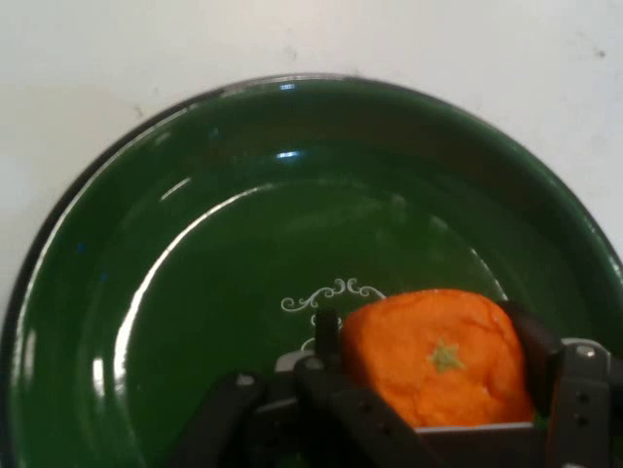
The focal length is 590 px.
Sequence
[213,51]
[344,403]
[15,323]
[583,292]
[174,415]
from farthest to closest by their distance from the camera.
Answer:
[213,51]
[583,292]
[174,415]
[15,323]
[344,403]

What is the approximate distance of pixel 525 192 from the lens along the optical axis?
0.809 ft

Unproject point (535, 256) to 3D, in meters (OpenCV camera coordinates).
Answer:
(0.093, 0.010, 0.245)

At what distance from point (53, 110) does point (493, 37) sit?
0.224 metres

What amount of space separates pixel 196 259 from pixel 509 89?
185mm

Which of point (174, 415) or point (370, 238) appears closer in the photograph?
point (174, 415)

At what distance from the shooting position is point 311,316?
0.232 m

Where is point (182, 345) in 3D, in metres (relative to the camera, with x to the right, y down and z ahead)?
(-0.048, 0.041, 0.217)

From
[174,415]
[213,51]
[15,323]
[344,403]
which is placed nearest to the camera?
[344,403]

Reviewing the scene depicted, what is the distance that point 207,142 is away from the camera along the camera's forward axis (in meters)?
0.236

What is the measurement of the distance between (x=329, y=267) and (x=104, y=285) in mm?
87

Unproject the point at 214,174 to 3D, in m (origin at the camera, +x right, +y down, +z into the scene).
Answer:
(-0.040, -0.024, 0.243)

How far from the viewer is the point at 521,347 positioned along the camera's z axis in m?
0.158

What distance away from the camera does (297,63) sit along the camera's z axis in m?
0.287

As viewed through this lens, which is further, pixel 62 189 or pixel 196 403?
pixel 62 189

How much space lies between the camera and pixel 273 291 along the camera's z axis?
0.233 m

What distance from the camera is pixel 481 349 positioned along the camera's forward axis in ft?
0.497

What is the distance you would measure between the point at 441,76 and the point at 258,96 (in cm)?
11.1

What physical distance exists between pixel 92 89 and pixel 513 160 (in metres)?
0.183

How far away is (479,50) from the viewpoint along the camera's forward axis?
0.313 m

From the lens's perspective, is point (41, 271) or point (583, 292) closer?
point (41, 271)

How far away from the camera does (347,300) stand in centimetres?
23.7

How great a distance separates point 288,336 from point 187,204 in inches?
2.62
